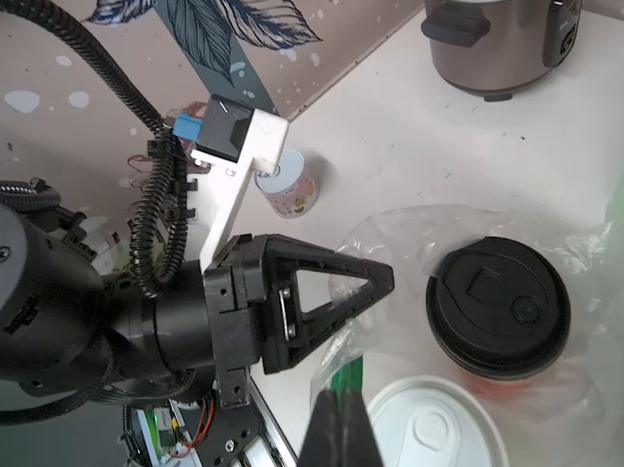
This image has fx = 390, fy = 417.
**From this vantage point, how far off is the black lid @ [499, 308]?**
9.6 inches, roughly.

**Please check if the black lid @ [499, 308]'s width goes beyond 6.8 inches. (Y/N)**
N.

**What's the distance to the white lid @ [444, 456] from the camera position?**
Roughly 8.4 inches from the viewpoint.

